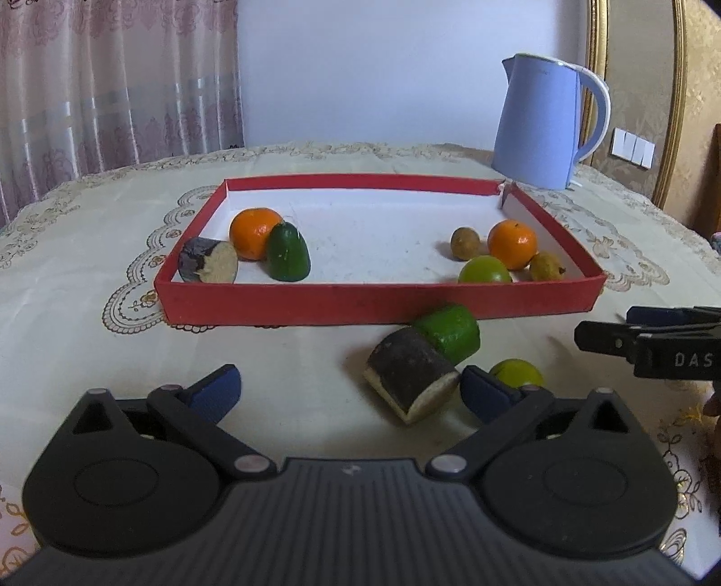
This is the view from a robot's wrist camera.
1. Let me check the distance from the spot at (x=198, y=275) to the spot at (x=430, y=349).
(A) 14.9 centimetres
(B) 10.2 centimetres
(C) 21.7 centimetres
(A) 14.9 centimetres
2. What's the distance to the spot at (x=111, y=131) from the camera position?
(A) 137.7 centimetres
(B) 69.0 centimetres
(B) 69.0 centimetres
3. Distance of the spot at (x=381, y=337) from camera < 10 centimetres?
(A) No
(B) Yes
(A) No
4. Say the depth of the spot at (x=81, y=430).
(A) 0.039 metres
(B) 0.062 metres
(B) 0.062 metres
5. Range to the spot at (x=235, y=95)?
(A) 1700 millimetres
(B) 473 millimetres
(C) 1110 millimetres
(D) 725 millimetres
(C) 1110 millimetres
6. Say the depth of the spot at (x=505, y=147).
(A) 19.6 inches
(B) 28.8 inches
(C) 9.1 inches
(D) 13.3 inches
(A) 19.6 inches
